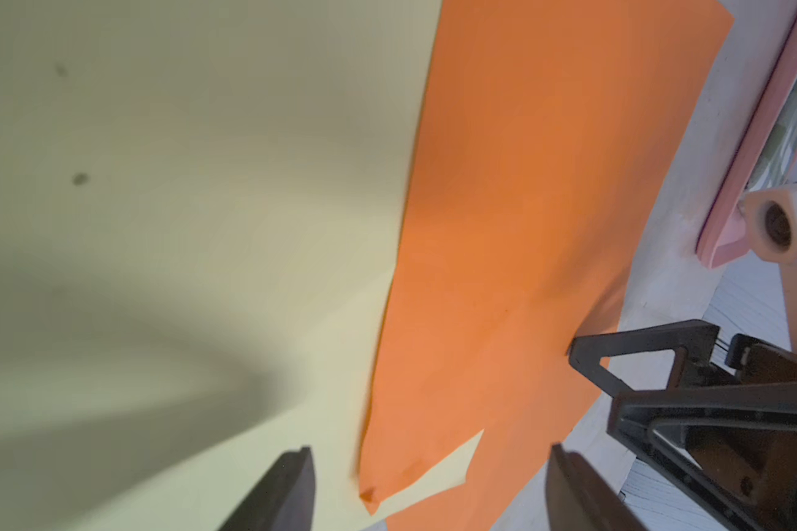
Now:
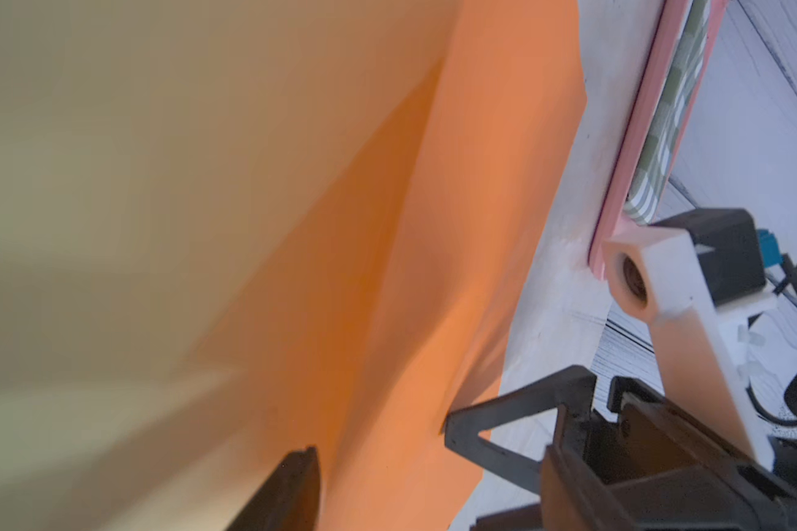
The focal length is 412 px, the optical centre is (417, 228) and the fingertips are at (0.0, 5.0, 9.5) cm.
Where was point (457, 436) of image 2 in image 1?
[581, 357]
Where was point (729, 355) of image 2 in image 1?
out of view
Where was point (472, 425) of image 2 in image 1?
[597, 349]
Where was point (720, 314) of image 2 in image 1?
out of view
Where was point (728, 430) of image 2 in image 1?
out of view
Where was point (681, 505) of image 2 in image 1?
out of view
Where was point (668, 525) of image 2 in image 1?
out of view
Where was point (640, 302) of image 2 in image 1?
[781, 247]
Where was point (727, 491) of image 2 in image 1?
out of view
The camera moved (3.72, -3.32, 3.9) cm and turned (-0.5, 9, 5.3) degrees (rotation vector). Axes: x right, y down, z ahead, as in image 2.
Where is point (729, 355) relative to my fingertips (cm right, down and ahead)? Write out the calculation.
Match in image 1: out of view, so can't triangulate
Estimated depth ≈ 13.6 cm
Right of the camera ≈ 10.3 cm
Down from the camera ≈ 3.9 cm
From the fingertips = (right, down, depth) − fingertips = (10.3, 3.9, 13.6) − (0.0, 5.0, 9.5) = (10.3, -1.1, 4.1) cm
Would the fingertips close on that exact spot? no
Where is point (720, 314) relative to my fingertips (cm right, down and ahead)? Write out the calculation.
Match in image 1: out of view, so can't triangulate
Estimated depth ≈ 13.2 cm
Right of the camera ≈ 9.7 cm
Down from the camera ≈ 2.5 cm
From the fingertips = (right, down, depth) − fingertips = (9.7, 2.5, 13.2) − (0.0, 5.0, 9.5) = (9.7, -2.5, 3.7) cm
Would the fingertips close on that exact spot? no
